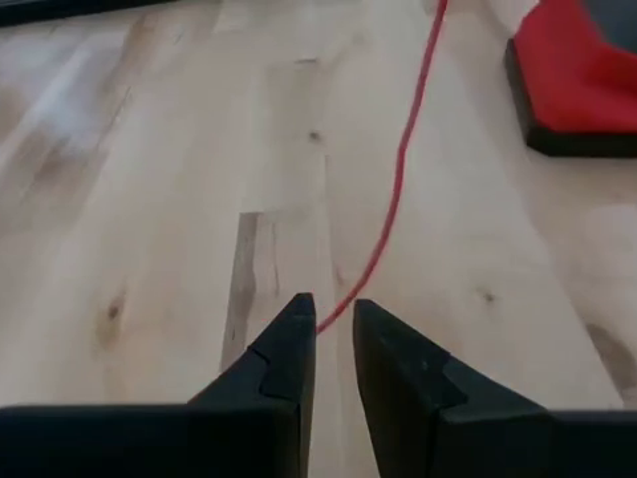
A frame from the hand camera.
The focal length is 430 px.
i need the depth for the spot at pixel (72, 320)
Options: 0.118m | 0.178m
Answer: 0.178m
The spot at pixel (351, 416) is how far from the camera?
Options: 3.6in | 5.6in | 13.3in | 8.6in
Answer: 5.6in
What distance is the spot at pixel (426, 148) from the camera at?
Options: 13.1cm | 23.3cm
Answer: 23.3cm
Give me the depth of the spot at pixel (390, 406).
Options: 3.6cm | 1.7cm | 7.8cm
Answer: 7.8cm
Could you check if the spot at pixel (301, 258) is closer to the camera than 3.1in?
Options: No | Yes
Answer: No
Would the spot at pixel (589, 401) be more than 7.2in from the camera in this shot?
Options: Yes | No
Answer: No
